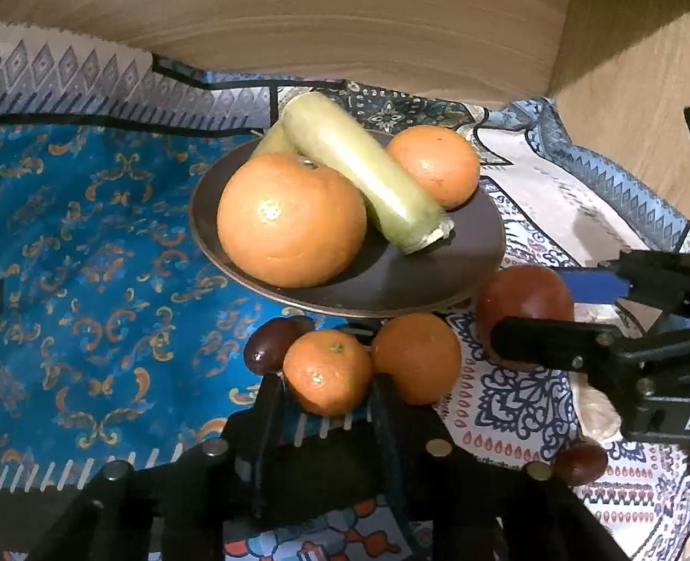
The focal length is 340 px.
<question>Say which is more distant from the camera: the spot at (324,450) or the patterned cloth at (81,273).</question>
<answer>the patterned cloth at (81,273)</answer>
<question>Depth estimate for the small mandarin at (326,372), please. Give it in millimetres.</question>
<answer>113 millimetres</answer>
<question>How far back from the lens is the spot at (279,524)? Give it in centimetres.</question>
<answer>9.0 centimetres</answer>
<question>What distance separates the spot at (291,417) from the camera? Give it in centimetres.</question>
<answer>12.1 centimetres</answer>
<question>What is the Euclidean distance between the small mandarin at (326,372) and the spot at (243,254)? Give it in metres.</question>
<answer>0.057 metres</answer>
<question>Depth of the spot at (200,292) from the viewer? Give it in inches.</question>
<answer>6.3 inches</answer>
